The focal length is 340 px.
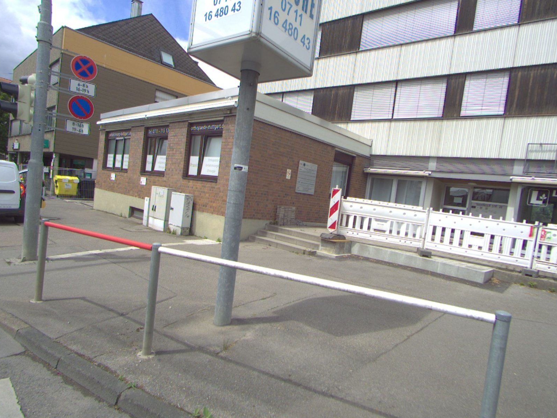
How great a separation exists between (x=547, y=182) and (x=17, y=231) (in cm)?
1541

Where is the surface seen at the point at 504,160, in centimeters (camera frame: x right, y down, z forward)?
(786, -163, 1204)

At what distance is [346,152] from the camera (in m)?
13.6

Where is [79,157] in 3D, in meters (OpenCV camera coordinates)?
(-14.73, -3.64, 25.45)

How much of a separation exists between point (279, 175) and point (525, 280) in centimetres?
684

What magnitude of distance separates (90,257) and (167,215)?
15.9 feet

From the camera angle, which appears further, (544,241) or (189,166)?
(189,166)

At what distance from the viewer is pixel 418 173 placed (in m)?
13.2

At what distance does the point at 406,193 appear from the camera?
1421cm

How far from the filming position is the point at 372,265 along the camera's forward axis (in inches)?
316

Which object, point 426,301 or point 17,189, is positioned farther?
point 17,189

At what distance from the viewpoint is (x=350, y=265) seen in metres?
7.79

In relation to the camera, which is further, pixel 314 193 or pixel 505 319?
pixel 314 193

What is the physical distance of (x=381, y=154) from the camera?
1461 centimetres

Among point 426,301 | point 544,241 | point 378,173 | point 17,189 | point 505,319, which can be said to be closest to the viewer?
point 505,319

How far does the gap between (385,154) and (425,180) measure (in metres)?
1.94

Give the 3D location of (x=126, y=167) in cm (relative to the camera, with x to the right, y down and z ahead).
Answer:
(-677, -179, 1525)

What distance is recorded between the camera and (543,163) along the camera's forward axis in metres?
11.3

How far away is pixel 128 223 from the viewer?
42.6 feet

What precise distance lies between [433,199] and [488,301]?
8.45 m

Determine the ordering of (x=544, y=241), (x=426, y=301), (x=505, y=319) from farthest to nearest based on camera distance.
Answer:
(x=544, y=241), (x=426, y=301), (x=505, y=319)

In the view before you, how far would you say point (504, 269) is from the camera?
7948 mm

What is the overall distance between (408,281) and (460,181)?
865 cm
